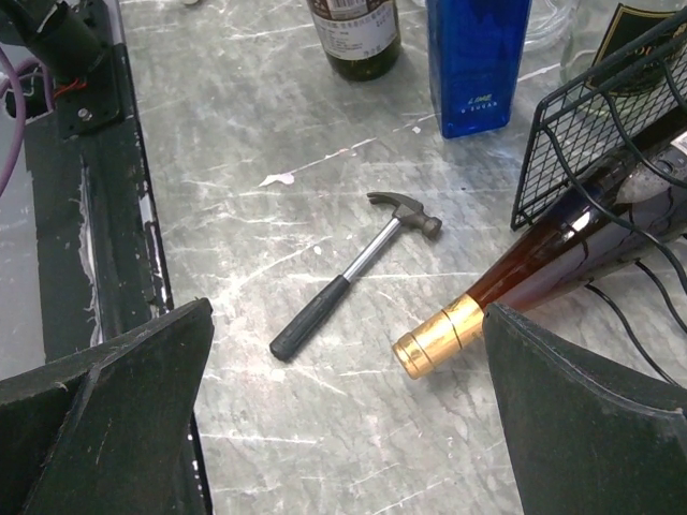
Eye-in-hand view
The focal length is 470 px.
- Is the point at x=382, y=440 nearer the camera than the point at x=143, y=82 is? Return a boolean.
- true
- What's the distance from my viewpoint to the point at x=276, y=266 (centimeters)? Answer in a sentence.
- The range from the camera to the point at x=276, y=266 is 40 centimeters.
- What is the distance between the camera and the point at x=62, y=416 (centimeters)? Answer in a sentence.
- Seen from the camera, the point at x=62, y=416 lies at a depth of 8 centimeters.
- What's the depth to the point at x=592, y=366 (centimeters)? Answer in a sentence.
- The depth at the point at x=592, y=366 is 9 centimeters.
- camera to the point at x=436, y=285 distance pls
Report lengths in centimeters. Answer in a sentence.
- The point at x=436, y=285 lies at roughly 37 centimeters from the camera.
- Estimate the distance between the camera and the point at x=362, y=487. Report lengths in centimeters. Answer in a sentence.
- The point at x=362, y=487 appears at a camera distance of 33 centimeters.
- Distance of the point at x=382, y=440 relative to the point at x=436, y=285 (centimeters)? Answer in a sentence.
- A string stretched from the point at x=436, y=285 to the point at x=382, y=440 would measure 12 centimeters.
